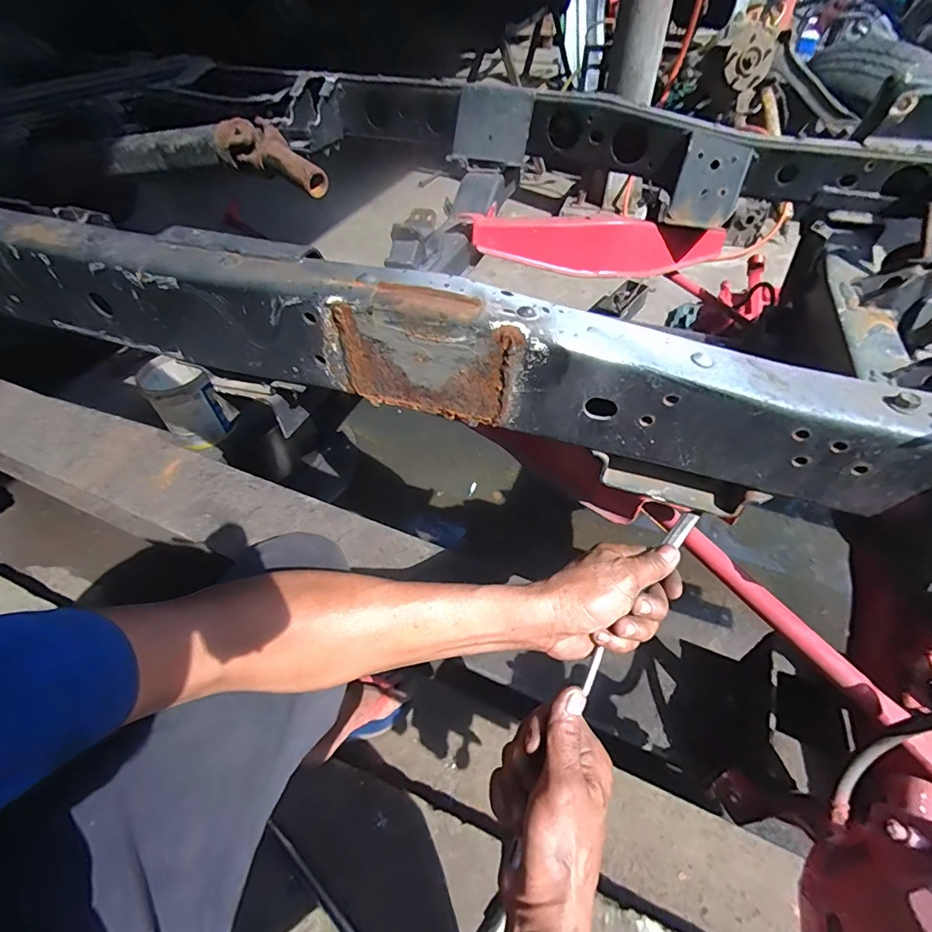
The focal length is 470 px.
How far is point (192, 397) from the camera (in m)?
0.760
